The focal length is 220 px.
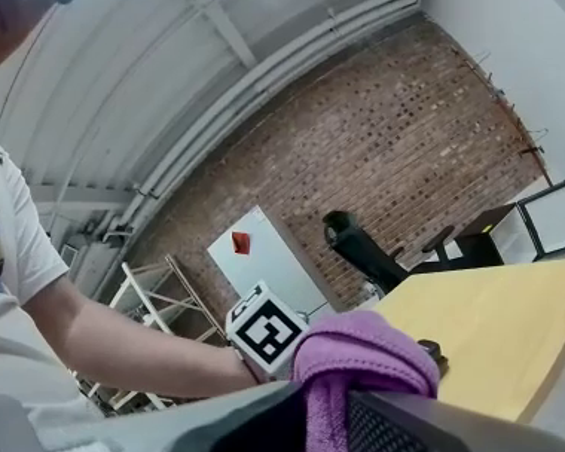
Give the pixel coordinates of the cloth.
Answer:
[341,393]

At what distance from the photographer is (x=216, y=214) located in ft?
7.702

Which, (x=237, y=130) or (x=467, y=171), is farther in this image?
(x=237, y=130)

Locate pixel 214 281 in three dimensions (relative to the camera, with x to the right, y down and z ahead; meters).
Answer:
(-0.733, 0.571, 2.351)

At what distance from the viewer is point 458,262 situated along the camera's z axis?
49.40 inches

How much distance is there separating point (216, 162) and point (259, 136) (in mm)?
514

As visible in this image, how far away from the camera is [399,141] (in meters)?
1.844

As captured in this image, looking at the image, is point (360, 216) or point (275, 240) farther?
point (360, 216)

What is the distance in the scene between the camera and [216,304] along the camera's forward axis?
7.707 feet

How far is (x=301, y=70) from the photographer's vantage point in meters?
2.053

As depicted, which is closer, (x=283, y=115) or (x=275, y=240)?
(x=275, y=240)

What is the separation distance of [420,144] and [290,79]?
1348mm

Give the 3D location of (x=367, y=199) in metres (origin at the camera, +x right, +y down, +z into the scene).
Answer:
(0.739, -0.248, 1.911)

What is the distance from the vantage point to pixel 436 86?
5.730 ft

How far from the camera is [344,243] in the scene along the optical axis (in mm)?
1183

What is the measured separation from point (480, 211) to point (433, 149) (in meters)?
0.716

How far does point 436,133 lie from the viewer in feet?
5.717

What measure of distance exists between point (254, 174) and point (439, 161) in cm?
169.8
